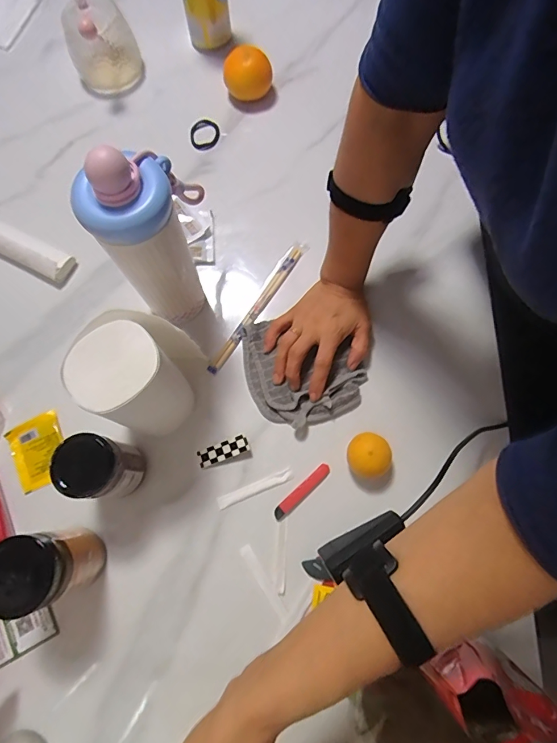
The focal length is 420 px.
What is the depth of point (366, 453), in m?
0.447
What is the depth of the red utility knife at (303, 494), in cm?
47.1
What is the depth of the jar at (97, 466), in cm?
43.7
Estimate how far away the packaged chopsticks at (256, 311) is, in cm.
53.7
